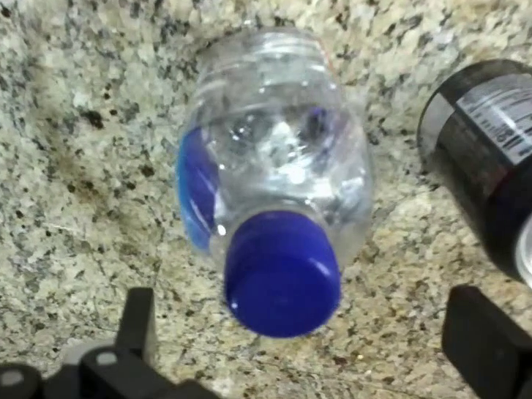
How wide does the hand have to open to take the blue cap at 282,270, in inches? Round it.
around 1 in

